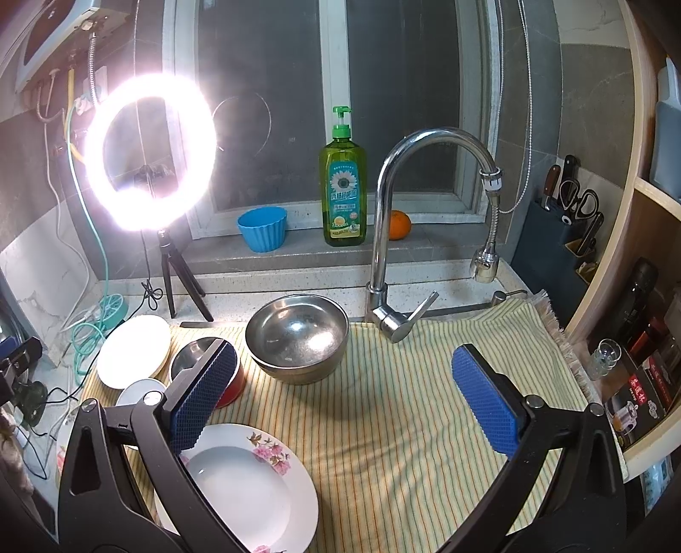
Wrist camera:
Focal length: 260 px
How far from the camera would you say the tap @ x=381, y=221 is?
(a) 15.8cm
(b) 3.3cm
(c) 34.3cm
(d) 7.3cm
c

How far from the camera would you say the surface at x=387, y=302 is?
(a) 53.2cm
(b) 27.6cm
a

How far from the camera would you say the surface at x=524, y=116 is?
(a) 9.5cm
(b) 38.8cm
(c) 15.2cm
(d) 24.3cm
b

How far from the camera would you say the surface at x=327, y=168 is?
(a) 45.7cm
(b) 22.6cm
a

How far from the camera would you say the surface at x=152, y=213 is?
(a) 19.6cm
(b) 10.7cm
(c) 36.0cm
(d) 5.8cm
c

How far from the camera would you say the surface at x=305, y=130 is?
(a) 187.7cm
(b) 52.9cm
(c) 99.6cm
b

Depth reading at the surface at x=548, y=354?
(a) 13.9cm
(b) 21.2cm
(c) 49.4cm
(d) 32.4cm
d

